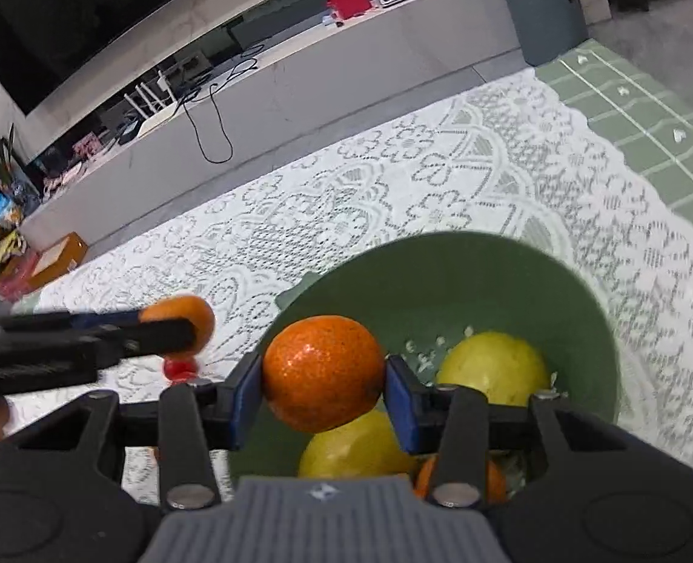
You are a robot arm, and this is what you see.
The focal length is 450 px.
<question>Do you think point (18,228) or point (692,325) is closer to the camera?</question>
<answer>point (692,325)</answer>
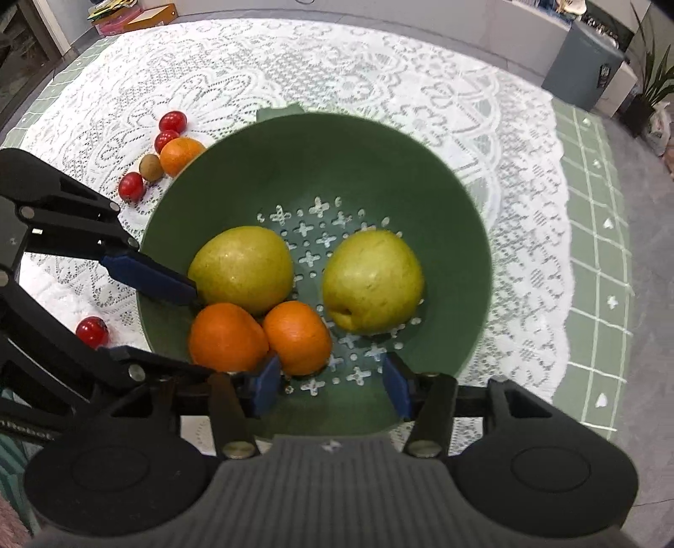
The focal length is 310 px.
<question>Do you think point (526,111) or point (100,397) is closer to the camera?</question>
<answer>point (100,397)</answer>
